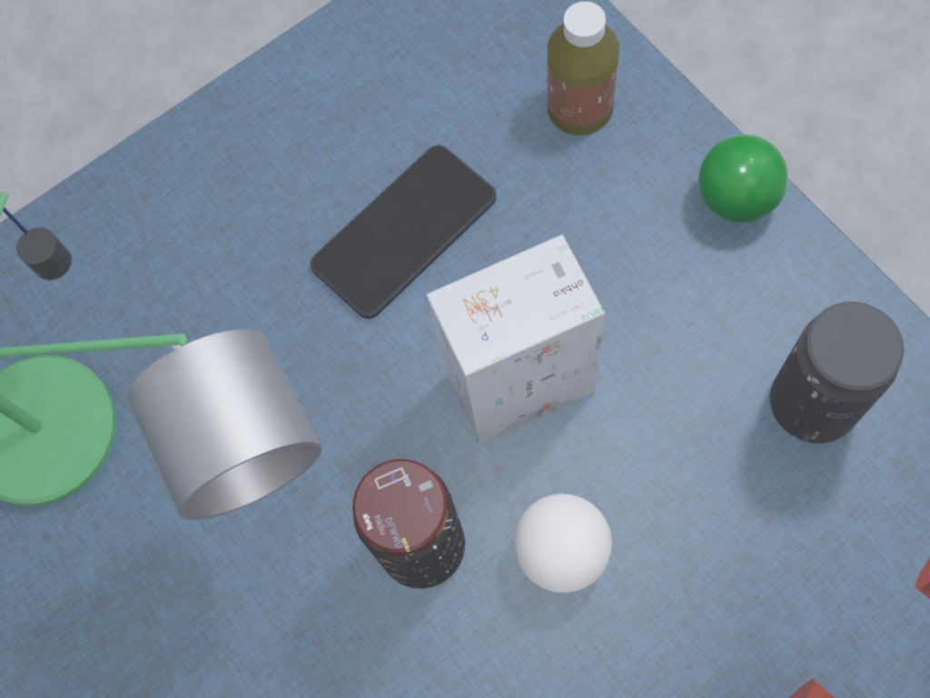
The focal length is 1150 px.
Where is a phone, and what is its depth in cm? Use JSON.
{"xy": [402, 231], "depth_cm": 90.8}
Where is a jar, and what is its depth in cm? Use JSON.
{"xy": [836, 372], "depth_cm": 72.4}
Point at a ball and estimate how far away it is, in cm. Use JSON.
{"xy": [743, 178], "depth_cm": 84.3}
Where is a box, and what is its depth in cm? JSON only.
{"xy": [519, 338], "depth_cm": 70.7}
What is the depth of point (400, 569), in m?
0.735
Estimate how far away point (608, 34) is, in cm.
85.3
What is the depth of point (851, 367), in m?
0.725
